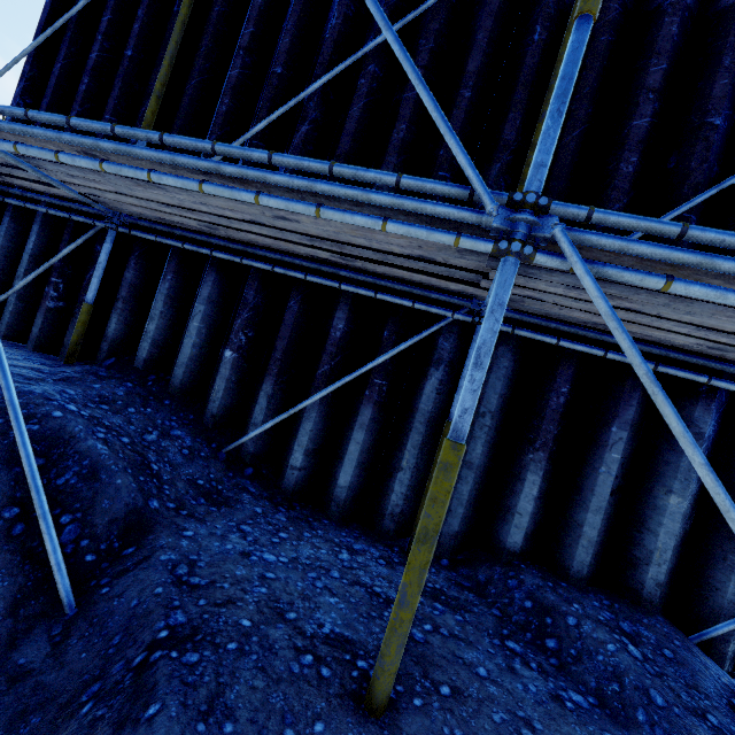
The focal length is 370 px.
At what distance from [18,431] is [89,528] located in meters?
0.69

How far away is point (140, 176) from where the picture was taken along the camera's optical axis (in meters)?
2.08

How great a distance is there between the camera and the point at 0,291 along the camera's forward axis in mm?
4535

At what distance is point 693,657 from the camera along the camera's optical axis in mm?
2402

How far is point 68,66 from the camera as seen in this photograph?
15.0ft

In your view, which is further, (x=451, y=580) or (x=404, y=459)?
(x=404, y=459)

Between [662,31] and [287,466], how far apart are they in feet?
16.3

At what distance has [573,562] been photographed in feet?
9.47

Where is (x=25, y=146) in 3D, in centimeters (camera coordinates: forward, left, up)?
(228, 212, 137)

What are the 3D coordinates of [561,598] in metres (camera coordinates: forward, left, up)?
(2.62, -1.38, -1.65)

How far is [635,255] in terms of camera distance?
1.53 meters

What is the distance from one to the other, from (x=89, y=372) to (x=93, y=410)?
0.86 meters

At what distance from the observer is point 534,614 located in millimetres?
2521

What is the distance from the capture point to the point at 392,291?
344 cm

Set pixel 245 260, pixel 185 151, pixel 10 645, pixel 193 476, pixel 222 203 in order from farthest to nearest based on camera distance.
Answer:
1. pixel 185 151
2. pixel 245 260
3. pixel 193 476
4. pixel 222 203
5. pixel 10 645

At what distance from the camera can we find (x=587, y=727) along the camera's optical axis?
1.82m

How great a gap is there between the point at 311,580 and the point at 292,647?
567 mm

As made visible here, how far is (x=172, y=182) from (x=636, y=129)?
3.61 metres

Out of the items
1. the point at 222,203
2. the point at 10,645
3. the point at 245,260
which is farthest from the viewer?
the point at 245,260

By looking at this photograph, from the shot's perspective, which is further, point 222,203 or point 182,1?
point 182,1

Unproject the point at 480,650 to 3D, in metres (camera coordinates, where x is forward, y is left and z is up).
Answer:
(2.15, -0.66, -1.65)

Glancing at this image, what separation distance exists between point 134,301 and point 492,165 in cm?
393
